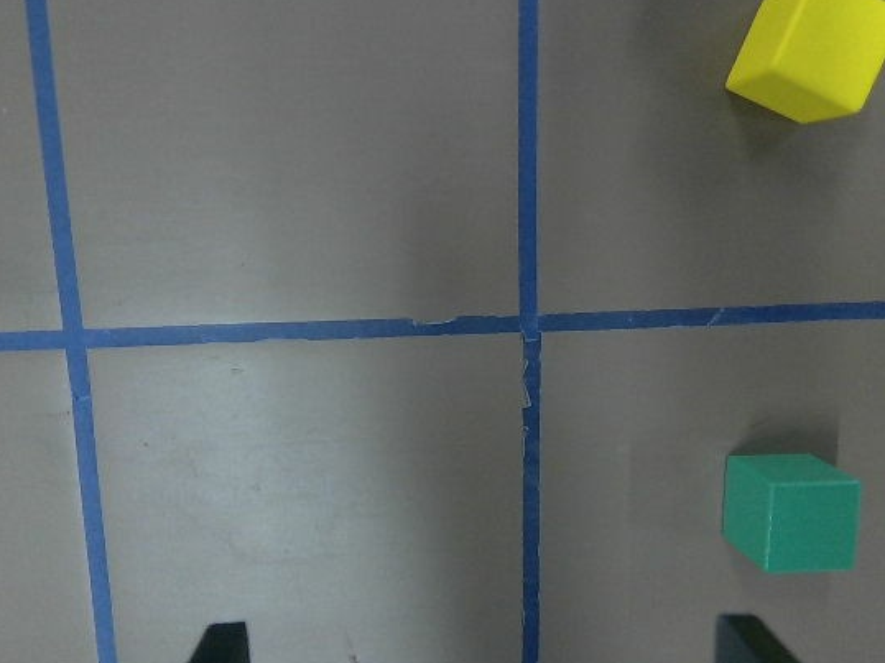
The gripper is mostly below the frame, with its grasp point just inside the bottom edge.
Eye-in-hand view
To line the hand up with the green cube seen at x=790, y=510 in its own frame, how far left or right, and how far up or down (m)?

0.177 metres right; 0.045 metres down.

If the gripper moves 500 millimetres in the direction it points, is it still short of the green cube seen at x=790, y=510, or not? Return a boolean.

False

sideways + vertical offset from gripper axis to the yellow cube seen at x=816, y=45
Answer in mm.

169 millimetres right; 180 millimetres up.

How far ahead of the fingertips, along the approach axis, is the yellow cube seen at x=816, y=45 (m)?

About 0.212 metres.

